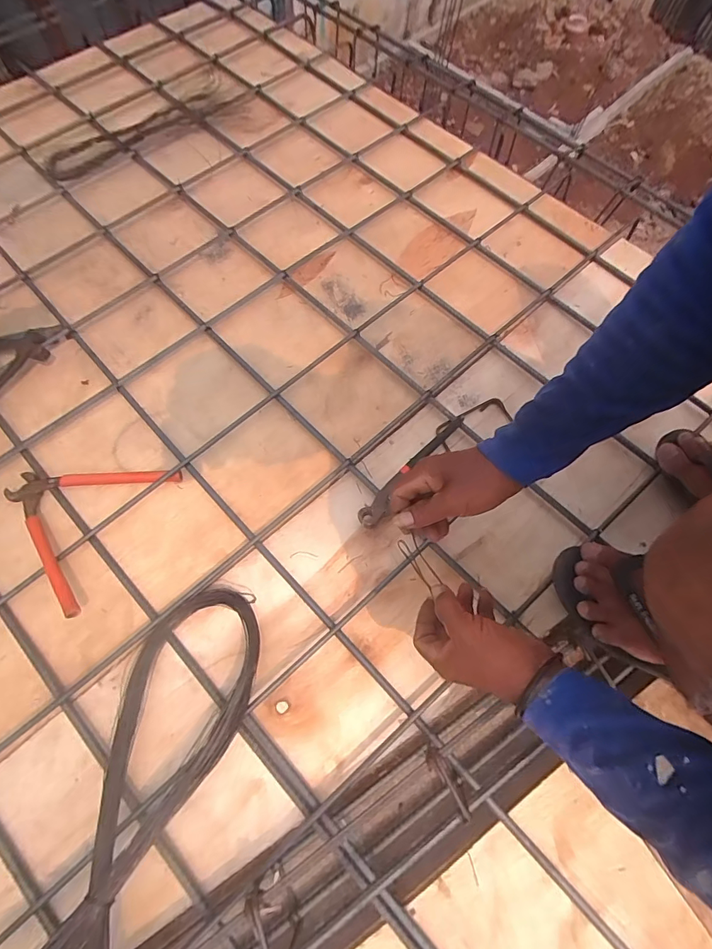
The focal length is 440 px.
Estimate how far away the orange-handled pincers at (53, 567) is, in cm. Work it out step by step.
Endpoints: (20, 477), (182, 477)
Physical span ≈ 21.2 cm
Apparent span = 182 − 20 = 162 px
Depth = focal length × physical span / apparent span = 440 × 21.2 / 162 = 57.6 cm
